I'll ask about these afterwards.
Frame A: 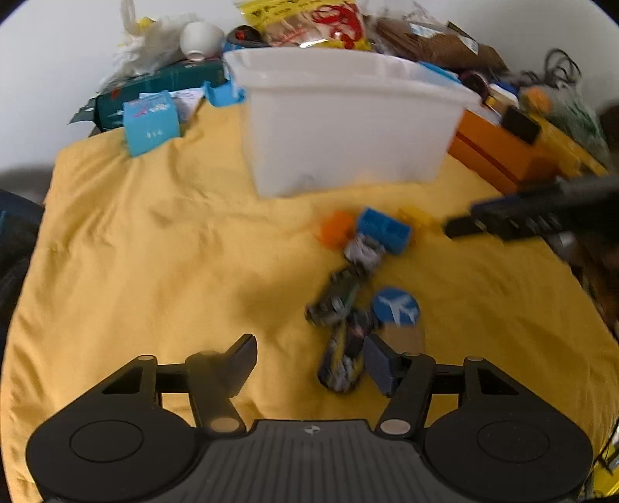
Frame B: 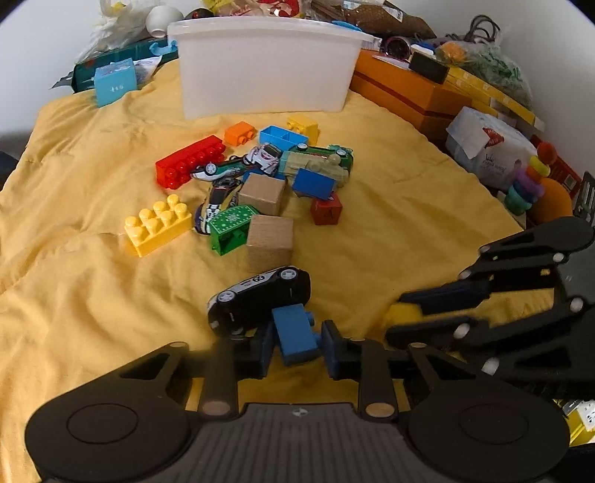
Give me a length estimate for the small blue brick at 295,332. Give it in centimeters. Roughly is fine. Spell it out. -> Three centimetres.
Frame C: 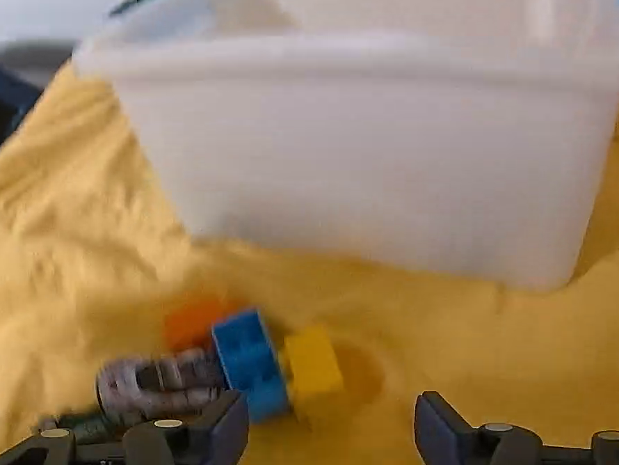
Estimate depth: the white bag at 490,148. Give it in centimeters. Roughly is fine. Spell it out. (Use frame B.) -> Twenty-nine centimetres.
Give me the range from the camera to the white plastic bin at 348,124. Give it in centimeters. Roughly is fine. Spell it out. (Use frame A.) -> Twenty-four centimetres.
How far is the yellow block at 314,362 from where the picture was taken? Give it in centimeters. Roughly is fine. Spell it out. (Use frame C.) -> Twenty-one centimetres.
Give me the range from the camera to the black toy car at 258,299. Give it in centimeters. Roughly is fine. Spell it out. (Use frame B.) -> Fourteen centimetres.
